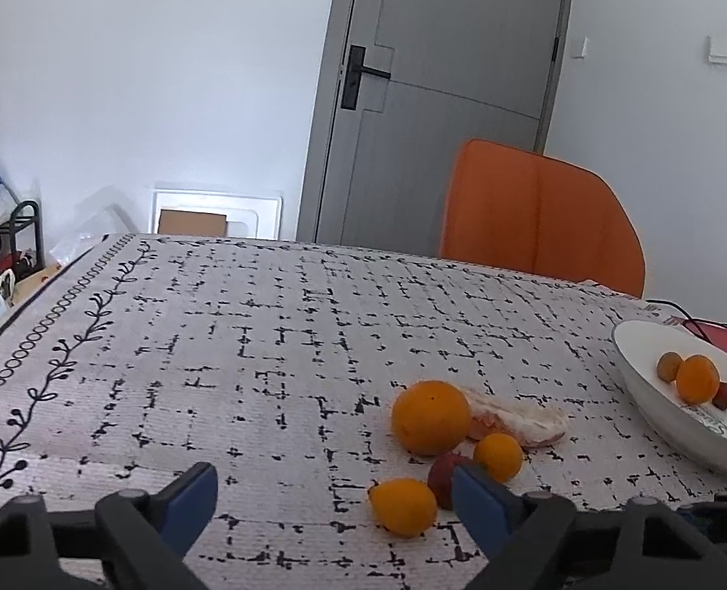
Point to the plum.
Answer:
(445, 473)

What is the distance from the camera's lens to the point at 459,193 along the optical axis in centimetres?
74.2

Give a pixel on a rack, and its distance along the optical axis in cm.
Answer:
[13, 232], 132.3 cm

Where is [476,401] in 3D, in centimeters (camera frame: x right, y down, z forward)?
(6.2, 5.7, 25.2)

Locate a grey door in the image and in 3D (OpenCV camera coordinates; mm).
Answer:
(446,79), at (305, -789, 1609)

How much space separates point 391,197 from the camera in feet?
5.71

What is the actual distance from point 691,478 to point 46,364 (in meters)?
0.40

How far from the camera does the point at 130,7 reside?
4.321ft

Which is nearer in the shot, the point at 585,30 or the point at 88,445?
the point at 88,445

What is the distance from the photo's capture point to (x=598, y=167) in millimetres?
1424

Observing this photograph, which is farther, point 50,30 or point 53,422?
point 50,30

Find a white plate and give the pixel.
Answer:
(659, 390)

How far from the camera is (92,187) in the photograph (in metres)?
1.54

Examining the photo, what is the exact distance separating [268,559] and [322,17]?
5.546 ft

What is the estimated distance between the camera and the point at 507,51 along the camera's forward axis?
1595 mm

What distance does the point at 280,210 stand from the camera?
1.68 meters

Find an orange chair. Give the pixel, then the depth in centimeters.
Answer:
(539, 215), 86.6 centimeters

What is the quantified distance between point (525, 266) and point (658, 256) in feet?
1.93

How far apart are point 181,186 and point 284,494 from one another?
1616 mm

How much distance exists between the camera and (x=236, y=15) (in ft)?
4.63

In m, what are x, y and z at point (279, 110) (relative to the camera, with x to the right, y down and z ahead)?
(-0.281, -0.646, 1.568)
